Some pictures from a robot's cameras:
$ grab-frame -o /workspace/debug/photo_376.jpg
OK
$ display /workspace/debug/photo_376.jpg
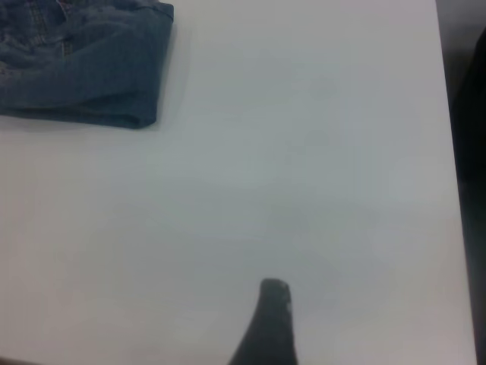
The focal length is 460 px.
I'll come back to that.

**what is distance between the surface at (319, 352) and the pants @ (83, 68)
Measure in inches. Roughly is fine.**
15

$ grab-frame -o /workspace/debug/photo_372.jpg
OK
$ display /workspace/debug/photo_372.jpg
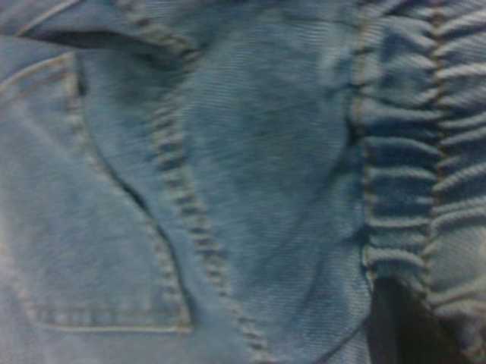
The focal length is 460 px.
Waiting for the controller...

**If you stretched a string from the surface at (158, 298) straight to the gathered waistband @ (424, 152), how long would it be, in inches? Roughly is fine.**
5

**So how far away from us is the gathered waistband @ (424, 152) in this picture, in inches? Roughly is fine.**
4

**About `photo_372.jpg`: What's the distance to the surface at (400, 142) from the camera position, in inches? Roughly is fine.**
5

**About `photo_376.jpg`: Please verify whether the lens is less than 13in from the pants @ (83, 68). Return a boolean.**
False

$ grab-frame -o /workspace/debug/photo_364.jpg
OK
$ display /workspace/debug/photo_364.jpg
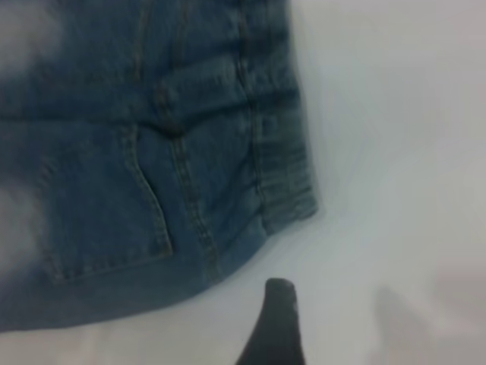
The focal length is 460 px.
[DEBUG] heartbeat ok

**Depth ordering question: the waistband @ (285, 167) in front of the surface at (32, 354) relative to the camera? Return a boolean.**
True

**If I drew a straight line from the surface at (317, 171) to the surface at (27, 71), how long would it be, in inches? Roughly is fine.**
12

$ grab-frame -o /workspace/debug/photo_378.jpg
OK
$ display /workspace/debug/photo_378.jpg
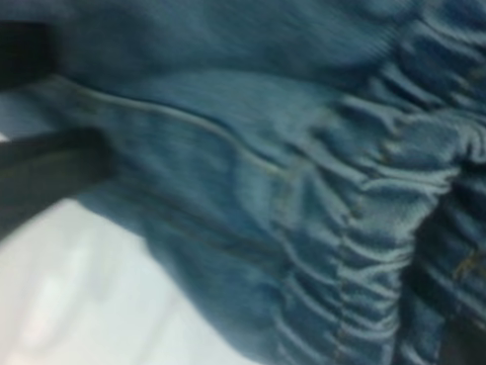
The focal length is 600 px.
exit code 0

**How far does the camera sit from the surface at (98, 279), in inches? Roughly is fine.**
13

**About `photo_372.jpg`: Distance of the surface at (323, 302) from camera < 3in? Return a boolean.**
False

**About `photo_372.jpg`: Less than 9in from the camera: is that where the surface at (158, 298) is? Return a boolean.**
True

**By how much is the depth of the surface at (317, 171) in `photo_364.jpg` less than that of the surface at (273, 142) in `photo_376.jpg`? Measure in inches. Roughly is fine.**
6

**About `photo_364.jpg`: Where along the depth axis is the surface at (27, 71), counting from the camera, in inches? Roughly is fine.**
18

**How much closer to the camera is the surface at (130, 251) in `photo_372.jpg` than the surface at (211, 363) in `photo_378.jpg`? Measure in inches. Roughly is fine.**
3

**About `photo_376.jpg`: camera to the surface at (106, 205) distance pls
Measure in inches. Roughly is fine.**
18

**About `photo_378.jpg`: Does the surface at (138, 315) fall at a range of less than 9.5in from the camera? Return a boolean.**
False

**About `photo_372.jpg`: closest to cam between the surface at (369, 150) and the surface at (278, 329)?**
surface at (369, 150)

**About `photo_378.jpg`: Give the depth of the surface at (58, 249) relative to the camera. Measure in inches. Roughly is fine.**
14

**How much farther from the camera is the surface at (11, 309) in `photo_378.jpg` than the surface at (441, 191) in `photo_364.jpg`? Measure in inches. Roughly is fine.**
3

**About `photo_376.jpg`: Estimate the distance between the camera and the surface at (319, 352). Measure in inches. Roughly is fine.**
16

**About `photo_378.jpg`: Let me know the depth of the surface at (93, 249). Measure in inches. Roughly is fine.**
13

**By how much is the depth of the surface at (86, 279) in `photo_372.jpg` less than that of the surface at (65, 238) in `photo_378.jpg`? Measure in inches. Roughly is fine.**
6

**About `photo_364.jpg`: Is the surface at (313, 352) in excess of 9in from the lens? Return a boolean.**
True

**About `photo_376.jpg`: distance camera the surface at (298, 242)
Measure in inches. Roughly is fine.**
18

